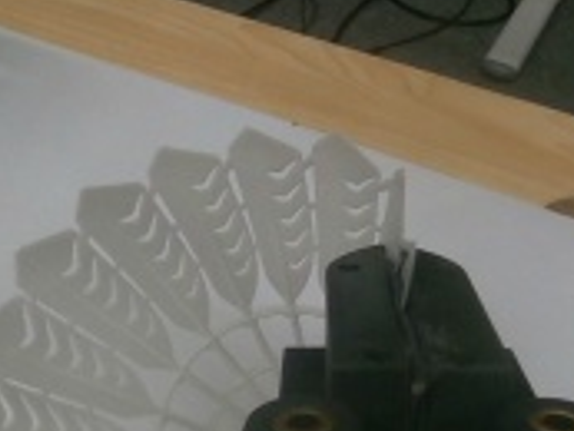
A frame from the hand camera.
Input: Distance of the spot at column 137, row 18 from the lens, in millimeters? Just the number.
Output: 472
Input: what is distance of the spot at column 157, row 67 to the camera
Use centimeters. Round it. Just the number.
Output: 44
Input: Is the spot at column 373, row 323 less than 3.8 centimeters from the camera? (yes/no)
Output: no
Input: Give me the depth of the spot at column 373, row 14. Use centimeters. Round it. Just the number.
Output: 159
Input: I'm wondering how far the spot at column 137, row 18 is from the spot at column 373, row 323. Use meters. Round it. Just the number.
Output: 0.42
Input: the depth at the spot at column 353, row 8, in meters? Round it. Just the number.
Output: 1.61
